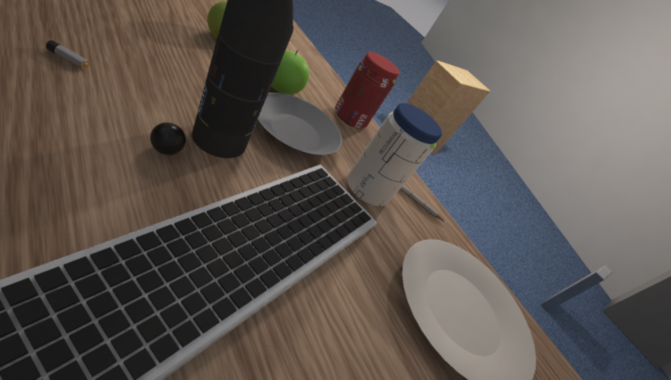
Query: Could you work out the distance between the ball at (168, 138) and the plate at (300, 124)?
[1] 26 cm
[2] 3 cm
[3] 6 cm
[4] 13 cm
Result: [1]
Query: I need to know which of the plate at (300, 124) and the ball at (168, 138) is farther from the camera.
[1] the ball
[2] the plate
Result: [2]
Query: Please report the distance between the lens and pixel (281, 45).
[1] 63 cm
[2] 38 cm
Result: [2]
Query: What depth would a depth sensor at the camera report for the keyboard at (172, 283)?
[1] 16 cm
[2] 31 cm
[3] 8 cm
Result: [2]
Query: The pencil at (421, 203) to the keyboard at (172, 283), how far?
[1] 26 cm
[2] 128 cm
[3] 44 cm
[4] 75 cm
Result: [3]
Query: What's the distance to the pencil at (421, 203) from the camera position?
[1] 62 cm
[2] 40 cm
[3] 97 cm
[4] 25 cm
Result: [1]
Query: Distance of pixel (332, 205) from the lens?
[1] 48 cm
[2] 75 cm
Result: [1]
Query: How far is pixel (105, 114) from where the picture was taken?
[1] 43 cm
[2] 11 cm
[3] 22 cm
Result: [1]
